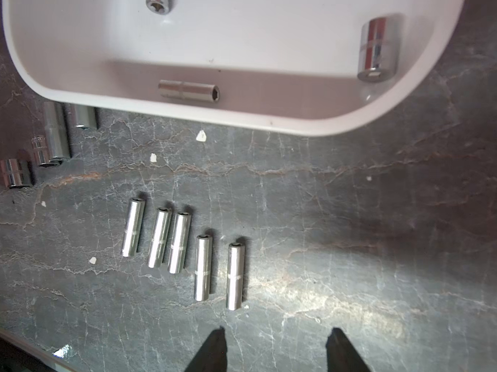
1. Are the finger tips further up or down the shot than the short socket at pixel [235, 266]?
down
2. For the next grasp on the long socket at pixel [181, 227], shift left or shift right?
left
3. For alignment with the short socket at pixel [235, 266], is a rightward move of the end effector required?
no
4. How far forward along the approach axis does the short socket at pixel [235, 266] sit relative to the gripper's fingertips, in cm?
8.0
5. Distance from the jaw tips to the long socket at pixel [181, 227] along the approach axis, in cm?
10.1
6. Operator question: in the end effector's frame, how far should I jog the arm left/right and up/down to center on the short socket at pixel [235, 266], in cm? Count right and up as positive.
(-2.9, -2.9)
